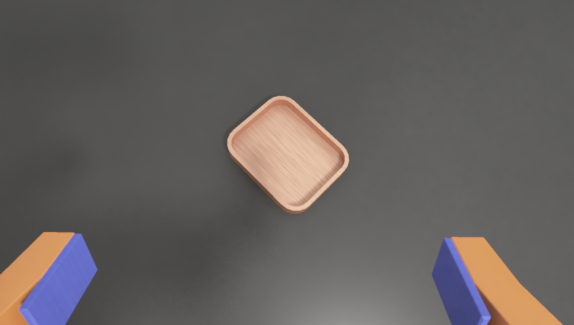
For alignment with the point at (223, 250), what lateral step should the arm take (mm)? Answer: Left 45 millimetres
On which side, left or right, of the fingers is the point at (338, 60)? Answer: Right
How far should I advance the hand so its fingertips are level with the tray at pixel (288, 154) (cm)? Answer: Approximately 18.3 centimetres
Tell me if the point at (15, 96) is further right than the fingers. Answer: Nope
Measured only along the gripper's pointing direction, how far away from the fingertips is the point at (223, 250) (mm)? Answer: Approximately 118 millimetres
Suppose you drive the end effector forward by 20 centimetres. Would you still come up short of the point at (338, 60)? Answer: Yep
